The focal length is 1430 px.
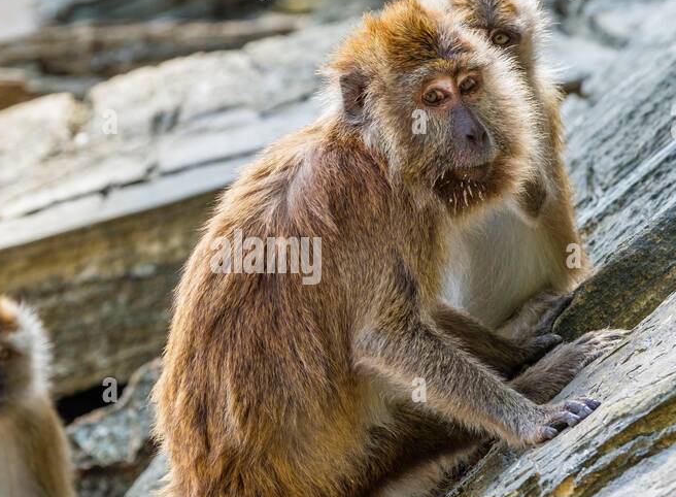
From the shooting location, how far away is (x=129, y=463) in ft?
27.3

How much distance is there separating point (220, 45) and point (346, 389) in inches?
341

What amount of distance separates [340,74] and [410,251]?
2.34ft

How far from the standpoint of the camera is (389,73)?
502 cm

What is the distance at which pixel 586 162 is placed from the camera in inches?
289

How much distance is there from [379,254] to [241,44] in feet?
27.7

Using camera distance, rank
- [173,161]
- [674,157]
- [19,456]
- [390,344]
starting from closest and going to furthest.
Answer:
[390,344], [674,157], [19,456], [173,161]

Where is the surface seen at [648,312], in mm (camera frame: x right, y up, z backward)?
(1171, -245, -5447)

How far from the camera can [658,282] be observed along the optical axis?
18.0 ft

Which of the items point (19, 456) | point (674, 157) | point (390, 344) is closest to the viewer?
point (390, 344)

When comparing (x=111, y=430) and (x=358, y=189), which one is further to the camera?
(x=111, y=430)

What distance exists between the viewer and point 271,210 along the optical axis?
4988 millimetres

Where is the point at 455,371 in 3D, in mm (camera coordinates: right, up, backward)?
(396, -414, -4806)

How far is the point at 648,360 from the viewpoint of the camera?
15.1ft

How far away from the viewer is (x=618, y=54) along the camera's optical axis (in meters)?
9.37

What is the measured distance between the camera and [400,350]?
4.85 m

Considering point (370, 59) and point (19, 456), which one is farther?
point (19, 456)

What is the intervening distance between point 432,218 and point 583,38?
5.69m

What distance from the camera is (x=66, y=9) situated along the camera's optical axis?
16032 mm

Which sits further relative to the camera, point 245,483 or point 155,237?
point 155,237

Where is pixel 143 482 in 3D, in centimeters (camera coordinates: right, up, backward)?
(-99, -119, -721)

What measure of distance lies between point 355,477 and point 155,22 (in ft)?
36.3

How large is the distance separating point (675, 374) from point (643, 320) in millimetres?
887
